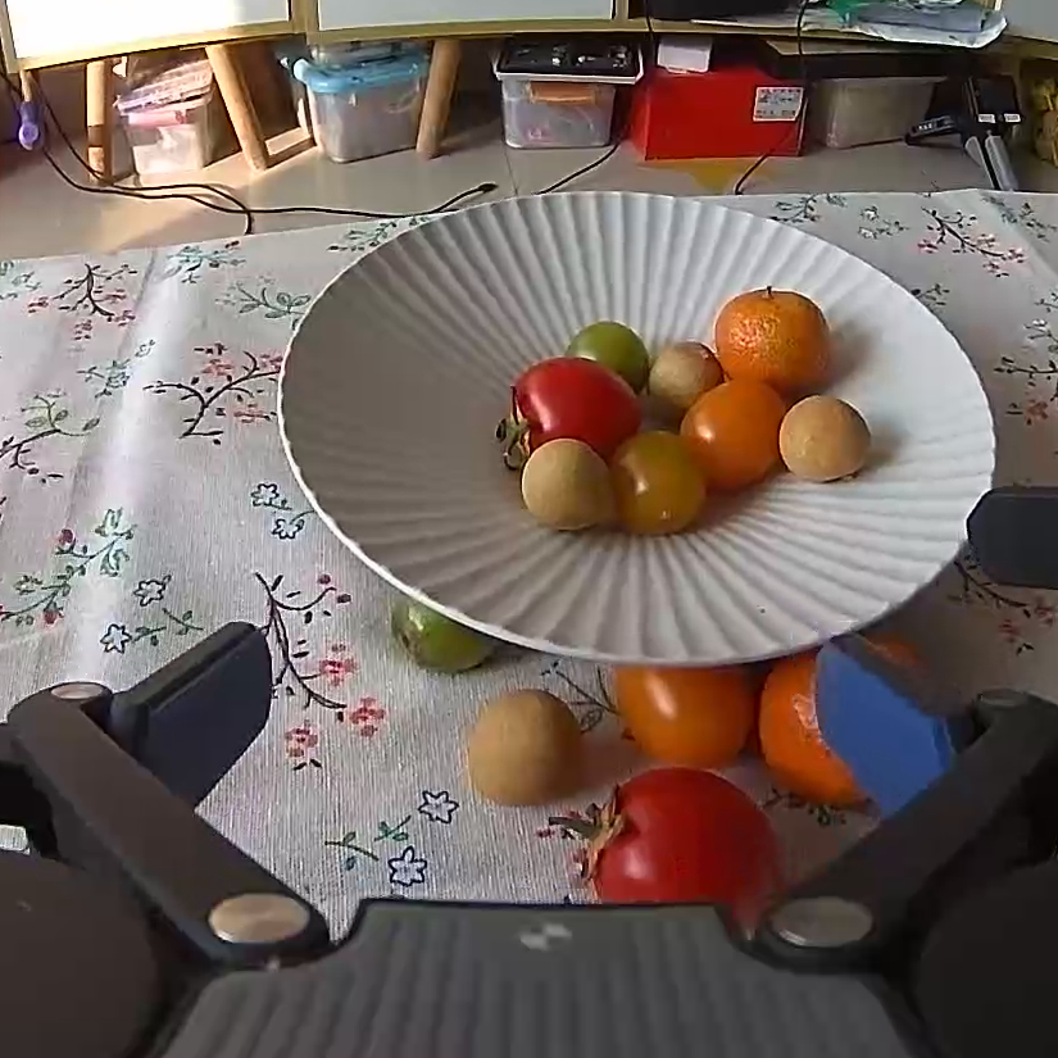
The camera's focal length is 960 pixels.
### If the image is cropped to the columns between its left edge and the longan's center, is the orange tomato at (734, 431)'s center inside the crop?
No.

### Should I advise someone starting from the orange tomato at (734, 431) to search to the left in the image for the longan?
Yes.

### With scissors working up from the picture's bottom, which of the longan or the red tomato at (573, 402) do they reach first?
The longan.

